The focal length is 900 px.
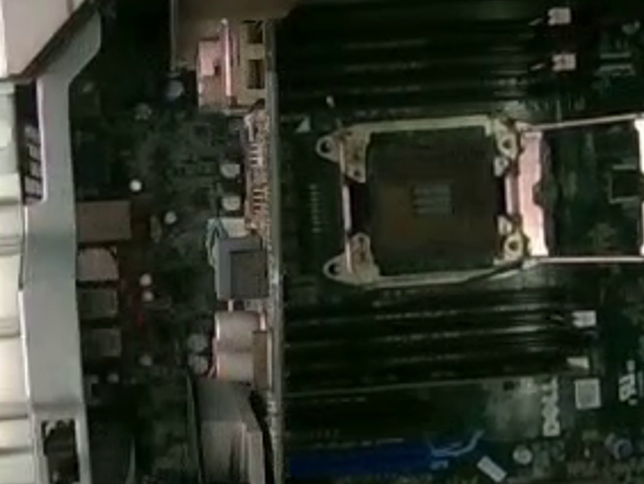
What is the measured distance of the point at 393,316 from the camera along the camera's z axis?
42.1 centimetres

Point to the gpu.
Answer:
(250,163)

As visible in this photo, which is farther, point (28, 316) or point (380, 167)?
point (380, 167)

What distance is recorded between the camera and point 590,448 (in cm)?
43.9

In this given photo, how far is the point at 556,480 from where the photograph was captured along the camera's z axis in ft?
1.434

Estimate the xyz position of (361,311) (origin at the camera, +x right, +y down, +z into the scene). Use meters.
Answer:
(0.017, 0.032, 0.419)

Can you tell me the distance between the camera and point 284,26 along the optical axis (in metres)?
0.411

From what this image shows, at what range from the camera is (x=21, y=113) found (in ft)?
0.872

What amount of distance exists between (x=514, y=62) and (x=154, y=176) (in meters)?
0.173

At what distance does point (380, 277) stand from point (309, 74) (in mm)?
98

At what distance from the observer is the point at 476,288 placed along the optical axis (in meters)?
0.427

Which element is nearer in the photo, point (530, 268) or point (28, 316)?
point (28, 316)

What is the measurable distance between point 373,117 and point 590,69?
4.10 inches

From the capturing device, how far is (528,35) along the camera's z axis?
42.6cm

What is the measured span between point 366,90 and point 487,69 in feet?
0.186

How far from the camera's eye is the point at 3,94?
0.263 m

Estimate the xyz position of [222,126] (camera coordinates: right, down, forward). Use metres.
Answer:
(-0.045, -0.052, 0.406)

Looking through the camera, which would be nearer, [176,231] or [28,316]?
[28,316]
